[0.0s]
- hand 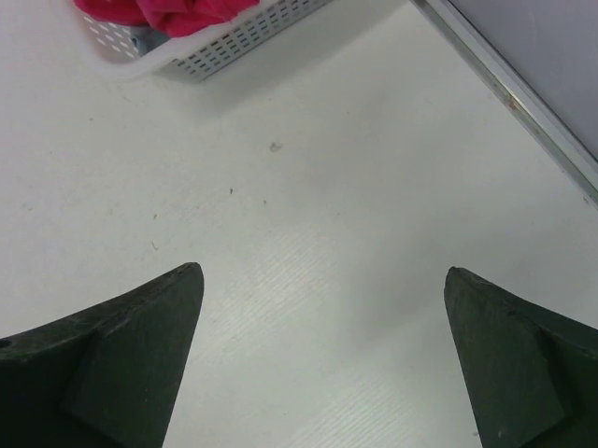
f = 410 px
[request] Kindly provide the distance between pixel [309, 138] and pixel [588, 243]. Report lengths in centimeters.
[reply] Roughly 25.4 centimetres.
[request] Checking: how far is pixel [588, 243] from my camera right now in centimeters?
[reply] Roughly 31.6 centimetres.
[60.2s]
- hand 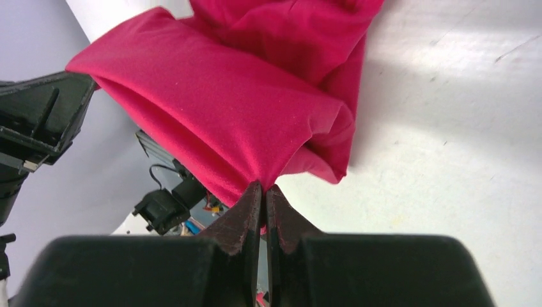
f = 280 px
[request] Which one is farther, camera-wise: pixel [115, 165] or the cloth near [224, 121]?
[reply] Pixel [115, 165].
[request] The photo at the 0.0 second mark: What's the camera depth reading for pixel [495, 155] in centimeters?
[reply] Roughly 33.8 centimetres.
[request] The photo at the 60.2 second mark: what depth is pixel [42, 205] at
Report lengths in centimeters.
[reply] Roughly 73.5 centimetres.
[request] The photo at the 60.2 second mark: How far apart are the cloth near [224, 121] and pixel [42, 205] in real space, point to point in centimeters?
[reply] Roughly 82.6 centimetres.
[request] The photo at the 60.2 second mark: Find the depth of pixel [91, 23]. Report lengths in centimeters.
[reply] Roughly 50.0 centimetres.
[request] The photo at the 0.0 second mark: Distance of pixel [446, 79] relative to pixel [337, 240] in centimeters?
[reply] Roughly 17.4 centimetres.
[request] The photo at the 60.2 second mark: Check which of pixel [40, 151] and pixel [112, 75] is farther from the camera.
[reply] Pixel [40, 151].
